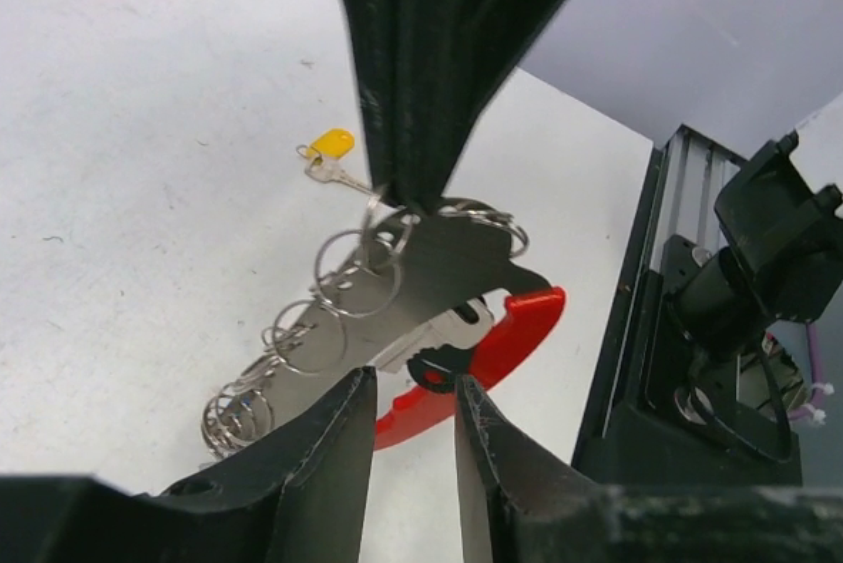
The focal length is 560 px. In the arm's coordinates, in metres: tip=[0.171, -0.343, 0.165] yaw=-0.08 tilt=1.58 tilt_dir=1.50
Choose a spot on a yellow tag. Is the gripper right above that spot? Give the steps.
Yellow tag: at (338, 141)
Where the gripper would land: (320, 551)
Offset right in the image ≈ -0.033 m, ignoring height (the point only appears right of the landing spot because of the viewpoint)
Offset up in the image ≈ 0.295 m
Image right, in the arm's axes = (cos(yaw), sin(yaw)) = (cos(-0.08), sin(-0.08)) = (0.997, -0.080)
Image up, in the arm's axes = (-sin(yaw), cos(yaw)) = (0.080, 0.997)
Move = offset right × image right + offset up × image up = -0.033 × (0.997, -0.080) + 0.295 × (0.080, 0.997) = (-0.009, 0.297) m
Goal = tip + move = (0.171, -0.343) + (-0.009, 0.297) = (0.162, -0.046) m
Length of the move = √((-0.009)² + 0.297²) = 0.297 m
Lined up (within 0.02 m)? 0.297 ≥ 0.02, so no
